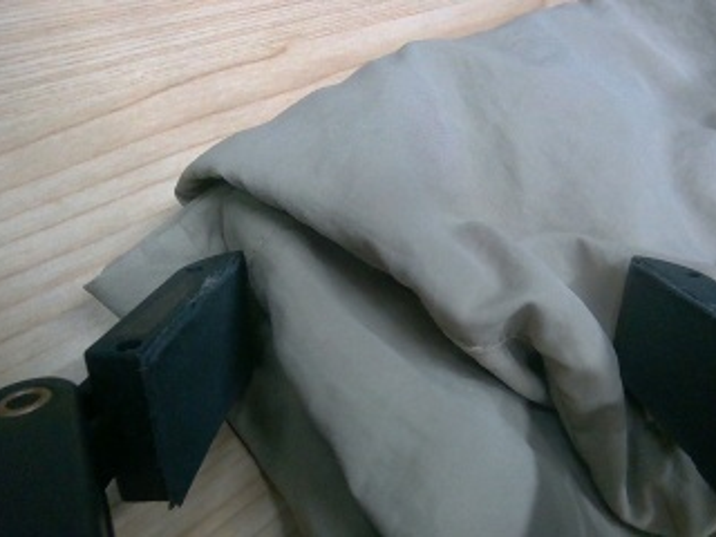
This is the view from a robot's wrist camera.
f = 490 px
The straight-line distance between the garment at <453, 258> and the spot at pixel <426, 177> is 0.7 inches.
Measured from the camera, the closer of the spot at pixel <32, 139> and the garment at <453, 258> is the garment at <453, 258>.
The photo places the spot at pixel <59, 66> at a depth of 5.3 inches.
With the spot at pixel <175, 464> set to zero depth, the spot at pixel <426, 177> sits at 1.0 inches.
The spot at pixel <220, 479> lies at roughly 3.5 inches from the camera.
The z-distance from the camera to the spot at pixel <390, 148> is 3.6 inches.
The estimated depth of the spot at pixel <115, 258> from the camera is 4.3 inches.
